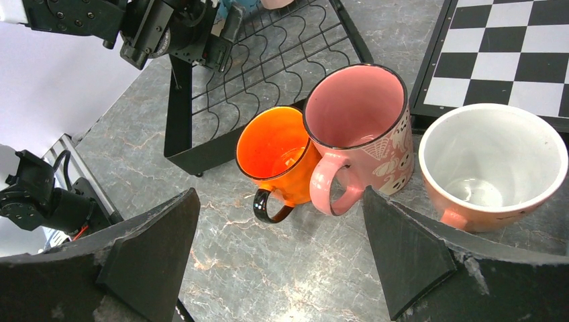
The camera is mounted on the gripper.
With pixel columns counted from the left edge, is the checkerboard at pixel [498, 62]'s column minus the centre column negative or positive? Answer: positive
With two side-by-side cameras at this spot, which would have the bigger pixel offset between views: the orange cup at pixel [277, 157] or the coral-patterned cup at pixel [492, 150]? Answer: the coral-patterned cup
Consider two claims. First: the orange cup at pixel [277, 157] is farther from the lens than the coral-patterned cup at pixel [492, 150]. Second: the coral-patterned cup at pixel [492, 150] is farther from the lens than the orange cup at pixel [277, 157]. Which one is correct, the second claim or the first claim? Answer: the first claim
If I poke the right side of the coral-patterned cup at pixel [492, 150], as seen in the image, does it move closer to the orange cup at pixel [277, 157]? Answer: yes
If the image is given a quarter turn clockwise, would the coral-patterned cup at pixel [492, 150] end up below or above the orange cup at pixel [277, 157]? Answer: below
